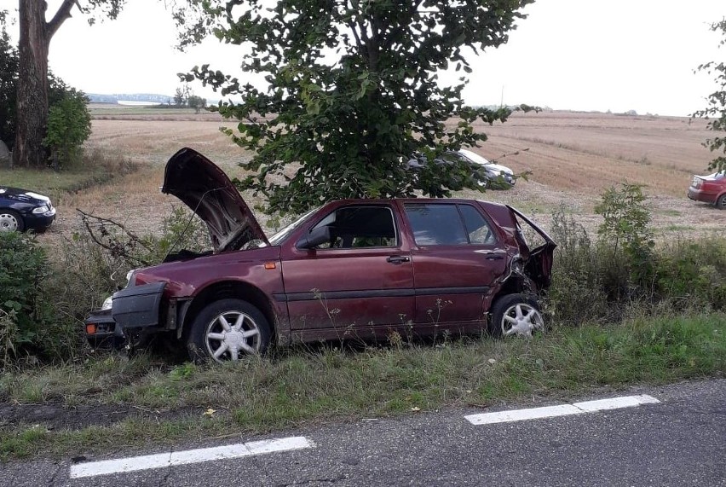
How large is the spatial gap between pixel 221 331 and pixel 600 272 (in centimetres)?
532

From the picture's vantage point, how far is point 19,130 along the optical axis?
2600 cm

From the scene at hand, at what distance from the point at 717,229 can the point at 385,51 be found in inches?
535

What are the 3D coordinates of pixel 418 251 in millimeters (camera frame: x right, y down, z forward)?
(533, 73, 6801)

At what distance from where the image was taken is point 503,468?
398 cm

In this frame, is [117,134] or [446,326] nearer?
[446,326]

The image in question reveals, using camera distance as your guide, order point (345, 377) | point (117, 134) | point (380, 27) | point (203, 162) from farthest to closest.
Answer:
point (117, 134) > point (380, 27) > point (203, 162) > point (345, 377)

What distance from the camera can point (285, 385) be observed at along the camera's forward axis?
5301 mm

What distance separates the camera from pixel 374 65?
25.0ft

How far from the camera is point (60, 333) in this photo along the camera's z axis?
7262mm

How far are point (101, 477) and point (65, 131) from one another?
24674 millimetres

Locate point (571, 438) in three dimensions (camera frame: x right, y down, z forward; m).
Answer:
(1.29, 1.21, 4.42)

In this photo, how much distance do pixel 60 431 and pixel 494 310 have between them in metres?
4.12

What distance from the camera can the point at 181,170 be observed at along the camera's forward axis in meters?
6.50

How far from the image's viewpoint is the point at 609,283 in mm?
9453

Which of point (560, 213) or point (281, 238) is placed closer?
point (281, 238)

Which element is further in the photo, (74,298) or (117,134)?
(117,134)

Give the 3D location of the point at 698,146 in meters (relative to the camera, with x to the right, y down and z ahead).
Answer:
(27.34, -7.92, 58.03)

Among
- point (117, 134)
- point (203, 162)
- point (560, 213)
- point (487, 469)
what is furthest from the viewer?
point (117, 134)

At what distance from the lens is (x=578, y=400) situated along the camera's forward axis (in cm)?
515

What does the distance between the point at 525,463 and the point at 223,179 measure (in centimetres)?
375

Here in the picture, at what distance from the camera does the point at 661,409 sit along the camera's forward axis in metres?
4.94

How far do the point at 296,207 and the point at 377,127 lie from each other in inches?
54.2
